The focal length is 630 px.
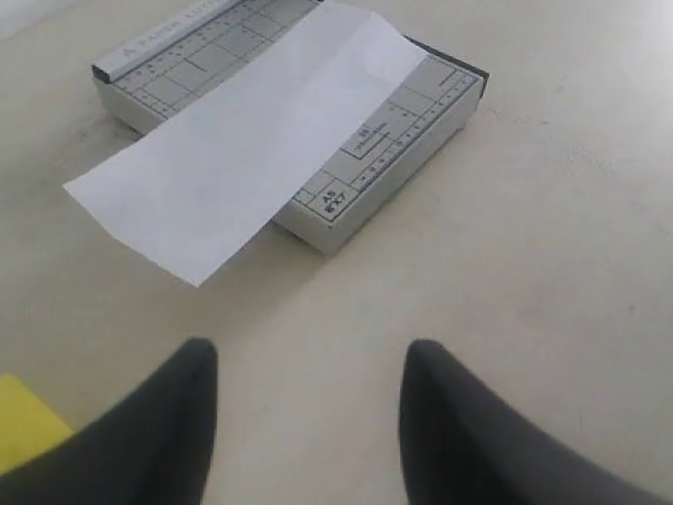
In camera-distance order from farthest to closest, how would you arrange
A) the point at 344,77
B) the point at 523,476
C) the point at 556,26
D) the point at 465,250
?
the point at 556,26, the point at 344,77, the point at 465,250, the point at 523,476

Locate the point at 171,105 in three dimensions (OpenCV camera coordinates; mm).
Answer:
(-116, -103, 436)

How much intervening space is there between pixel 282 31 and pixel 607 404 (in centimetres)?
34.4

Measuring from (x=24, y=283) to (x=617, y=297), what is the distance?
360 millimetres

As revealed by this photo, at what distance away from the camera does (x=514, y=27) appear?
534 millimetres

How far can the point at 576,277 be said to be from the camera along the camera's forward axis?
1.249ft

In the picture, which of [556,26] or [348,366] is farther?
[556,26]

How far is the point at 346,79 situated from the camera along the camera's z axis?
0.447 metres

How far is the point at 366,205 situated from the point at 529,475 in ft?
1.050

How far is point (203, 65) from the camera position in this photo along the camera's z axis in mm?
461

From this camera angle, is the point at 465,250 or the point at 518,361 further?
the point at 465,250

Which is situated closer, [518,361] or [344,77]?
[518,361]

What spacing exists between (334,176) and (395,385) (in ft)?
0.436

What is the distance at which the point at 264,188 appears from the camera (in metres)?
0.384

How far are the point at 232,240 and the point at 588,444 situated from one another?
21.3 centimetres

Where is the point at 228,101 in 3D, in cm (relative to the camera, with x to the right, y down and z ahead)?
(-7.5, -10.6, 43.5)

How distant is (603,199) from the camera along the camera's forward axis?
0.417 m

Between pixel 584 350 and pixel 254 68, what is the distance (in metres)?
0.292

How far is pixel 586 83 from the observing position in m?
0.487

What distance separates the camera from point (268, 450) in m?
0.324

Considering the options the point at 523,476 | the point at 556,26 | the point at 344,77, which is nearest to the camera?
the point at 523,476

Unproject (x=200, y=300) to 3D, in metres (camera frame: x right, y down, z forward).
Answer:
(-0.083, 0.029, 0.380)

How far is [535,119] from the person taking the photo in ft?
1.527
